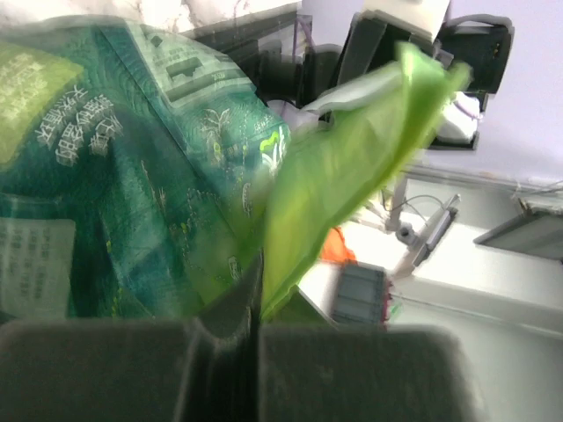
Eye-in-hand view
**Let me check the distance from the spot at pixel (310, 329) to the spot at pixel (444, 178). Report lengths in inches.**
Approx. 32.9 inches.

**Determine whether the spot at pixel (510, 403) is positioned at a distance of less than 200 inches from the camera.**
Yes.

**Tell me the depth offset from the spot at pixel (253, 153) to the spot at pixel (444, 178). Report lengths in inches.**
Approx. 22.0 inches.

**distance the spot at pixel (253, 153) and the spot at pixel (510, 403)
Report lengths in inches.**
Approx. 108.3 inches.

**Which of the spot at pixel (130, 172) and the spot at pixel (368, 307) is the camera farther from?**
The spot at pixel (368, 307).

